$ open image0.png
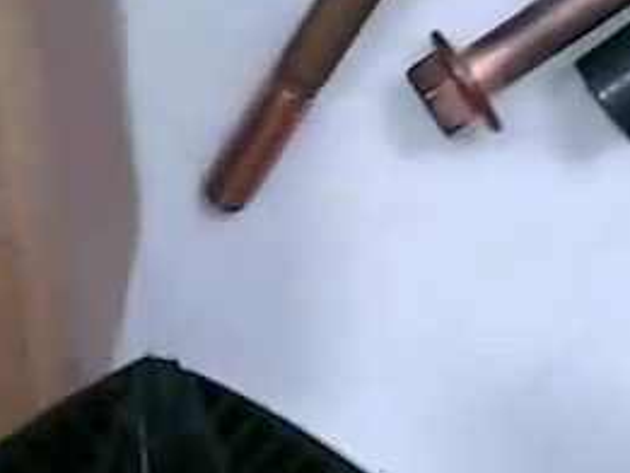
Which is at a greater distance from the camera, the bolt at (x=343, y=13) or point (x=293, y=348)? Point (x=293, y=348).
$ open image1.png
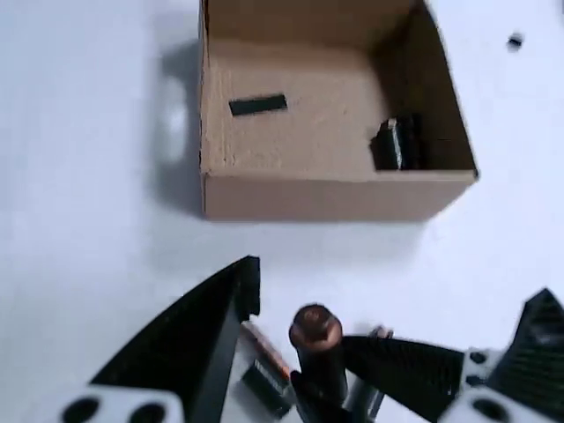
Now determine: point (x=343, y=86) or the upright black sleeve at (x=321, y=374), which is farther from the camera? Point (x=343, y=86).
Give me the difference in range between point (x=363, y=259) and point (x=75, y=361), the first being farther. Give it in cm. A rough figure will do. 7 centimeters.
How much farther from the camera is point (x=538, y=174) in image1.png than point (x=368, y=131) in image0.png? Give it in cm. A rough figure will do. 17 centimeters.
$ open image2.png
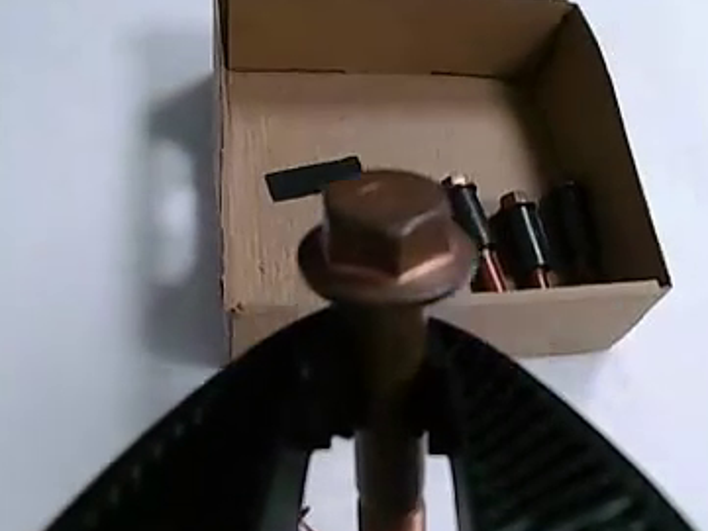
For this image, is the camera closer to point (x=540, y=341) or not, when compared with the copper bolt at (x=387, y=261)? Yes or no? No.
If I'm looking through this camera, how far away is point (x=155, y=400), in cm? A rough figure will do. 40 centimeters.
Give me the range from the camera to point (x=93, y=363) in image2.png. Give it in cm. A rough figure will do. 41 centimeters.
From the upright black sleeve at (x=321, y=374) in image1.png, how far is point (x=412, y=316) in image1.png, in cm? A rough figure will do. 16 centimeters.
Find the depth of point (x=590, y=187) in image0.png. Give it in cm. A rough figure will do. 22 centimeters.
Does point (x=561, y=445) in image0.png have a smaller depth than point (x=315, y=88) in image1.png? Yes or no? Yes.
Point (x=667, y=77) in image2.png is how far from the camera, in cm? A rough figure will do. 56 centimeters.
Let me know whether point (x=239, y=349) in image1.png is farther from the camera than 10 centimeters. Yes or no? Yes.
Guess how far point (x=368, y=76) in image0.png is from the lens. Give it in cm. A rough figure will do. 21 centimeters.
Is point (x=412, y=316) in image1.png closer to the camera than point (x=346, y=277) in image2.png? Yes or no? No.
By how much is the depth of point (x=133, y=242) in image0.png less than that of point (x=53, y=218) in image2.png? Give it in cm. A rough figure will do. 23 centimeters.
